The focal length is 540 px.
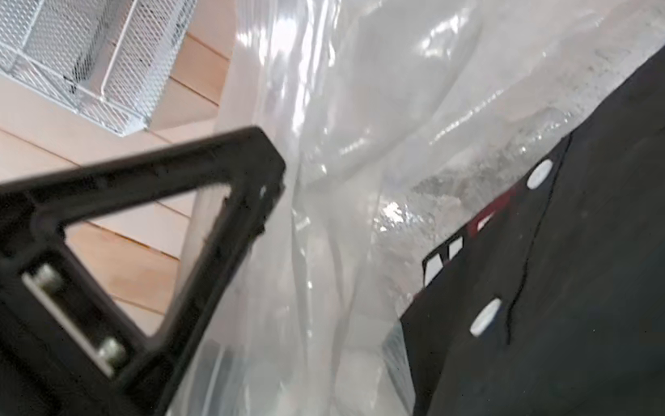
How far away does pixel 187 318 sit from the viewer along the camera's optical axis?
13.7cm

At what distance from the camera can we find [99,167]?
0.136 meters

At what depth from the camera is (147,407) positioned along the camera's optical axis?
0.408ft

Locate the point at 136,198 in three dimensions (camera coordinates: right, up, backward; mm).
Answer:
(-48, 1, -141)

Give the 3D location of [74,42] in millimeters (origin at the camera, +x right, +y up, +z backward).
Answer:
(-251, 148, -585)

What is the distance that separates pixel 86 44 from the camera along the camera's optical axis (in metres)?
0.590

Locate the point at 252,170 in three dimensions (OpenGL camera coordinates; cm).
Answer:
(-2.2, 0.9, -15.7)

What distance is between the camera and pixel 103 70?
0.594 meters

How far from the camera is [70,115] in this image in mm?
640

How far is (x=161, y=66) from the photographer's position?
23.63 inches

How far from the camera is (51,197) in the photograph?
131 millimetres

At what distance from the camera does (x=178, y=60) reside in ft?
2.236
